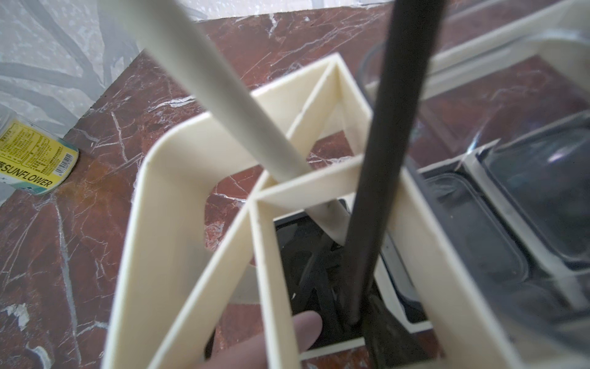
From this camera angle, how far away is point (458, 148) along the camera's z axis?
0.512 ft

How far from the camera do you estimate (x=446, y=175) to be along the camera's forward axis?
134 millimetres

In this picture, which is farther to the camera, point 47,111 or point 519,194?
point 47,111

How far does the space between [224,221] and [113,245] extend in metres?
0.130

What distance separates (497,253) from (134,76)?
52.9 centimetres

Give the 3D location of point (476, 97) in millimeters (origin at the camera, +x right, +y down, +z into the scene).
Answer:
(154, -67, 169)

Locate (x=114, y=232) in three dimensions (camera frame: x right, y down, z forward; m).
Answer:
(-0.188, 0.047, 0.224)

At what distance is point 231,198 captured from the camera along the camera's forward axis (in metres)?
0.198

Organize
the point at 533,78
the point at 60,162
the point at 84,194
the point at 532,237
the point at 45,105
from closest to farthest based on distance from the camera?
the point at 532,237 → the point at 533,78 → the point at 84,194 → the point at 60,162 → the point at 45,105

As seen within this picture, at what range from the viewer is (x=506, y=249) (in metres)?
0.107

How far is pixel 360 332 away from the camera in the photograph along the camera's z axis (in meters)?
0.113

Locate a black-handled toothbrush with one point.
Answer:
(392,128)

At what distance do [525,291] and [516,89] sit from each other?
14.7 cm

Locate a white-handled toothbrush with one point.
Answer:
(223,89)

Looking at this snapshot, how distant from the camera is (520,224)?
0.356 ft

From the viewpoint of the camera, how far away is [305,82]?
0.068 m

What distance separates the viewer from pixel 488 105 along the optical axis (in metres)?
0.164

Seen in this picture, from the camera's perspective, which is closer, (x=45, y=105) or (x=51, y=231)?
(x=51, y=231)

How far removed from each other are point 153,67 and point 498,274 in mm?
506
